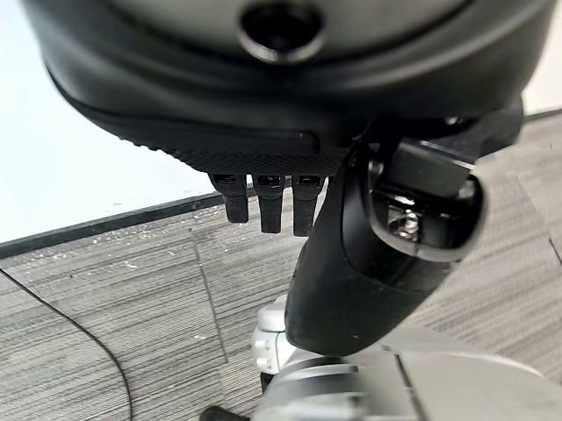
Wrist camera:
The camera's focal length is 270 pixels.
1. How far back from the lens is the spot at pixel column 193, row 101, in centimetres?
about 5.6 cm
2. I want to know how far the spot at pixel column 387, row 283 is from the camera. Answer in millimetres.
about 61 mm
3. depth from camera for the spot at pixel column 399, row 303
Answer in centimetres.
about 6.6 cm
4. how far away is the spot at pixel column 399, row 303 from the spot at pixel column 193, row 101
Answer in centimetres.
about 6.6 cm
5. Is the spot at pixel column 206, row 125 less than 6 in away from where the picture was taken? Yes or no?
yes
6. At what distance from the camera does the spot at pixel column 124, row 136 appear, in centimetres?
about 6.6 cm
